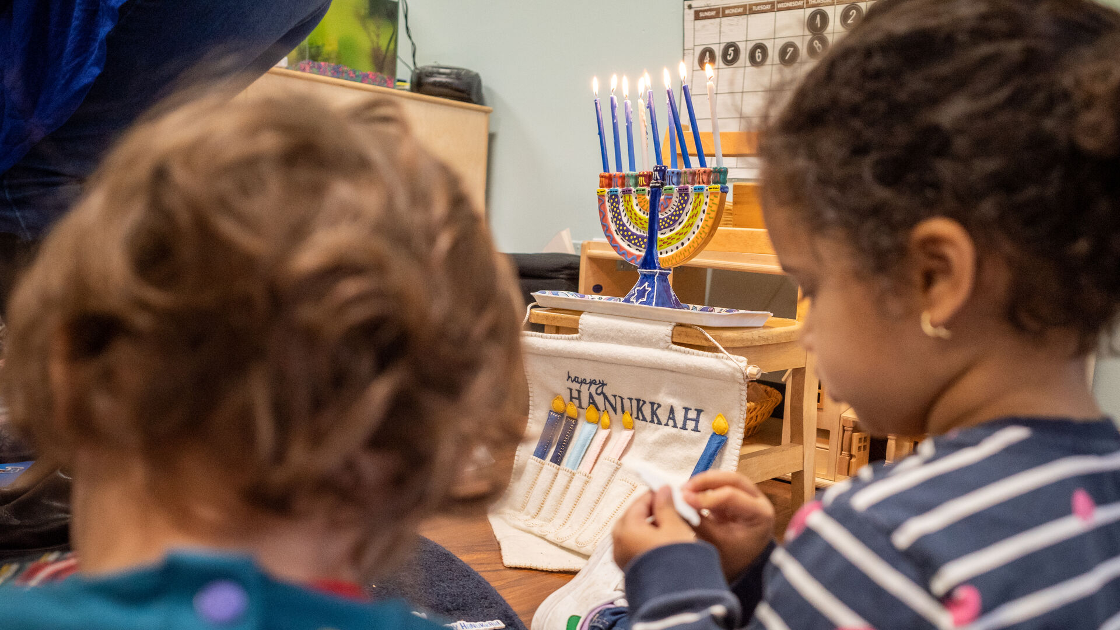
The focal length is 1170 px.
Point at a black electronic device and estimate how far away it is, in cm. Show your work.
Location: (448, 83)
Endpoints: (412, 76), (482, 88)
Size in pixels = √((482 - 412)² + (88 - 76)²) = 71 px
Real size ≈ 12.1 cm
Distance from the camera = focal length × real size / size in pixels = 1170 × 12.1 / 71 = 199.4 cm
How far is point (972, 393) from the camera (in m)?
0.654
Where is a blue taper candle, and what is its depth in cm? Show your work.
Location: (692, 118)
Endpoints: (681, 62), (703, 167)
Size in pixels = √((703 - 681)² + (167 - 62)²) = 107 px
Real size ≈ 10.9 cm
Distance from the camera = focal length × real size / size in pixels = 1170 × 10.9 / 107 = 119.2 cm
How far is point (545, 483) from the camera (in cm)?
125.0
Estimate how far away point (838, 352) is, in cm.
67.8
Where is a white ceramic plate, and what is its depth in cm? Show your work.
Location: (652, 312)
Endpoints: (533, 296), (769, 318)
Size in pixels = √((769 - 533)² + (318 - 296)²) = 237 px
Real size ≈ 23.7 cm
Distance from the camera = focal length × real size / size in pixels = 1170 × 23.7 / 237 = 117.0 cm
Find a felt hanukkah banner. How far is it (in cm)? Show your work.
Location: (612, 431)
Endpoints: (500, 543), (699, 351)
Size in pixels = √((699 - 500)² + (543 - 351)²) = 277 px
Real size ≈ 28.4 cm
Distance from the camera = focal length × real size / size in pixels = 1170 × 28.4 / 277 = 120.0 cm
